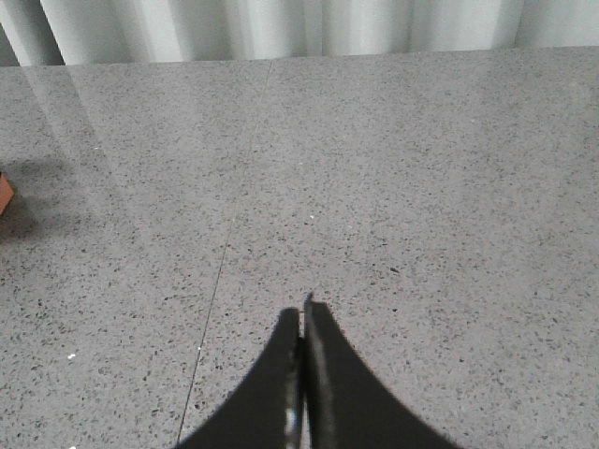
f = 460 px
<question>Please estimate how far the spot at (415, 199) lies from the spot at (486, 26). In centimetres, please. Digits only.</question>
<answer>31.9</answer>
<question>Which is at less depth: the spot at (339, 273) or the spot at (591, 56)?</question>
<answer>spot at (339, 273)</answer>
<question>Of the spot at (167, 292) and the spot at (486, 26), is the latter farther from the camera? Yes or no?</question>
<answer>Yes</answer>
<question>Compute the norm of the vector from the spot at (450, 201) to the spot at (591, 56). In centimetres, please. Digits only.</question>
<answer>33.1</answer>
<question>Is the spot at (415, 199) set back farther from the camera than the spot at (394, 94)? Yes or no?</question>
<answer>No</answer>
